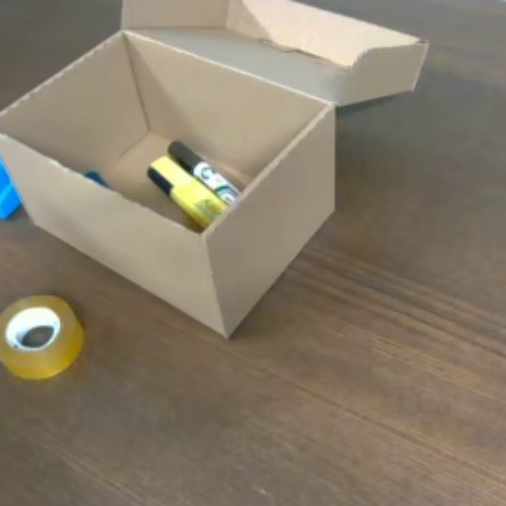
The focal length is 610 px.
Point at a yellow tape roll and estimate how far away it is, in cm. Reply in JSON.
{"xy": [36, 337], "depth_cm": 41.1}
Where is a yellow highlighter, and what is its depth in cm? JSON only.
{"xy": [170, 177], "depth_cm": 48.4}
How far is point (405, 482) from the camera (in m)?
0.332
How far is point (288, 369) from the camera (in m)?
0.383
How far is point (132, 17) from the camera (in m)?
0.482
